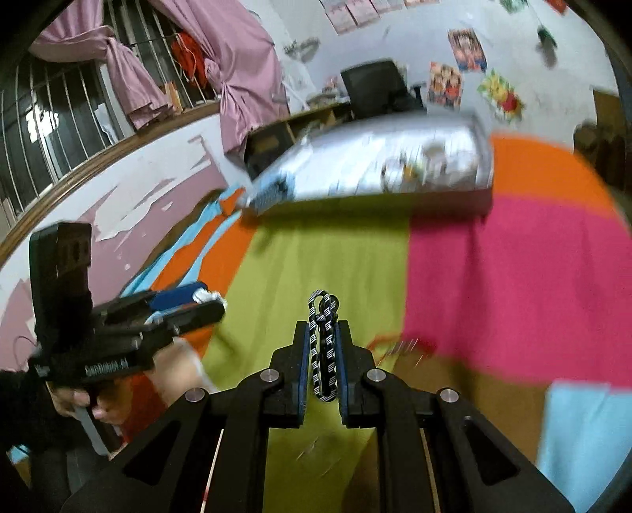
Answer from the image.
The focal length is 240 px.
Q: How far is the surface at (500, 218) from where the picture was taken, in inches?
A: 6.7 in
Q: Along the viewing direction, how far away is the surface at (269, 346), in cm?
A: 24.2 cm
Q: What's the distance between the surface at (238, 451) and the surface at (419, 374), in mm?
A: 162 mm
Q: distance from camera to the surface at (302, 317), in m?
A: 0.248 m
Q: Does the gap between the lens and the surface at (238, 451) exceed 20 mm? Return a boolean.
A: True
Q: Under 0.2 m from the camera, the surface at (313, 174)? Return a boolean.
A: False
